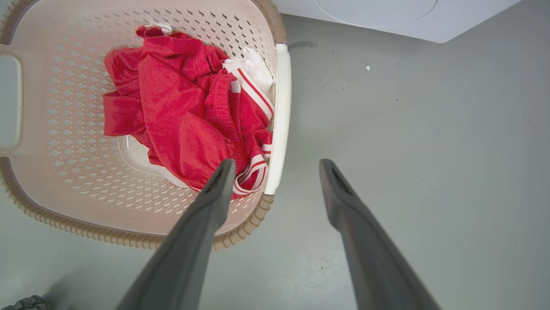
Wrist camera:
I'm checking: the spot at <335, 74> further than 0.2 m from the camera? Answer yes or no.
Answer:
Yes.
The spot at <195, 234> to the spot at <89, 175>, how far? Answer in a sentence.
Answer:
The real-world distance between the spot at <195, 234> and the spot at <89, 175> is approximately 0.325 m.
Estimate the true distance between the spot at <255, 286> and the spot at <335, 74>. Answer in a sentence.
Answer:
A straight line from the spot at <255, 286> to the spot at <335, 74> would be 0.375 m long.
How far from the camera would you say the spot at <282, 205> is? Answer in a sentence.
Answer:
Seen from the camera, the spot at <282, 205> lies at a depth of 0.350 m.
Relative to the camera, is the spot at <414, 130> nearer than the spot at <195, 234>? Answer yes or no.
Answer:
No.
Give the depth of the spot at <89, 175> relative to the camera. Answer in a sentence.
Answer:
From the viewpoint of this photo, the spot at <89, 175> is 0.298 m away.
